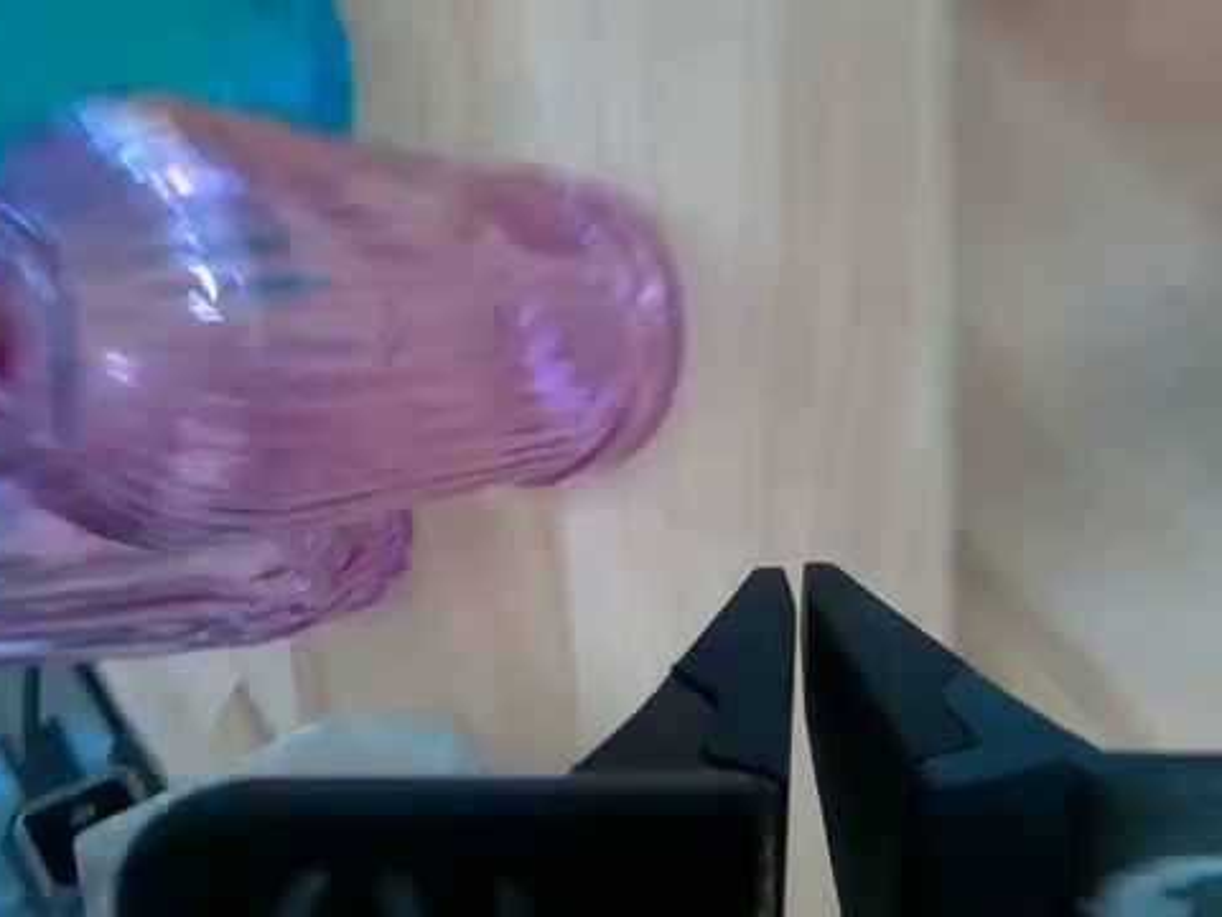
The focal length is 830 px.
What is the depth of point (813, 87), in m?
0.152
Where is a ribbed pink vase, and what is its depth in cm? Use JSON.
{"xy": [276, 327], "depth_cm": 10.9}
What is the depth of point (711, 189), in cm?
16.4
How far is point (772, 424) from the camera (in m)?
0.165
